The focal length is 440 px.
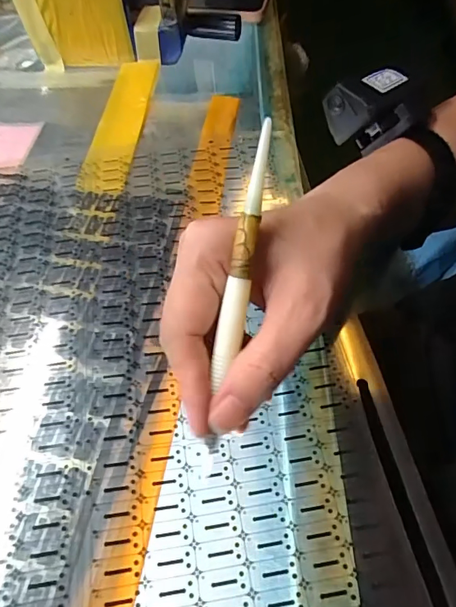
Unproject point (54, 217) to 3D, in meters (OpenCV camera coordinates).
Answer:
(-0.108, -0.053, 0.274)

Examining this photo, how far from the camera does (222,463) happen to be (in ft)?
0.644

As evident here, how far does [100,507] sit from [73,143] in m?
0.253

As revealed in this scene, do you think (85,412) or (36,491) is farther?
(85,412)

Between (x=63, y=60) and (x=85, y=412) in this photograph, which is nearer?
(x=85, y=412)

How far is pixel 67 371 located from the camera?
0.706 ft

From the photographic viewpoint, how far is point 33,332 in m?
0.226

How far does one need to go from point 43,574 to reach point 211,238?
145 millimetres

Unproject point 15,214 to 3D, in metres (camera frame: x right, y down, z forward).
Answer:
(-0.133, -0.056, 0.277)

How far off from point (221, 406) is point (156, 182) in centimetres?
17.1

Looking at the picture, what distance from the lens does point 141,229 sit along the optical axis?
26.7cm

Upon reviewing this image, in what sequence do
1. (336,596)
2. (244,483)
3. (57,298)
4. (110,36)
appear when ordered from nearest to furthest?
(336,596) < (244,483) < (57,298) < (110,36)

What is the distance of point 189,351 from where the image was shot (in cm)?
17.7

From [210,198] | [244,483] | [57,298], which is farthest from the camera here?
[210,198]

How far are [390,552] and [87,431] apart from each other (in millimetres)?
136

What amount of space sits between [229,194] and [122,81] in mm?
163

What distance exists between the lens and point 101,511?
181mm

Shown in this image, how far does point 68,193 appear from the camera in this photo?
0.285 meters

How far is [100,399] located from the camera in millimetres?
208

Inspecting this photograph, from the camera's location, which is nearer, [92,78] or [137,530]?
[137,530]

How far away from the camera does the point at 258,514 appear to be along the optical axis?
0.604 ft

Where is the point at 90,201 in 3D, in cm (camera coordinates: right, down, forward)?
(-8.8, -6.5, 28.2)

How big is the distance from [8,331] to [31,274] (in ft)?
0.120
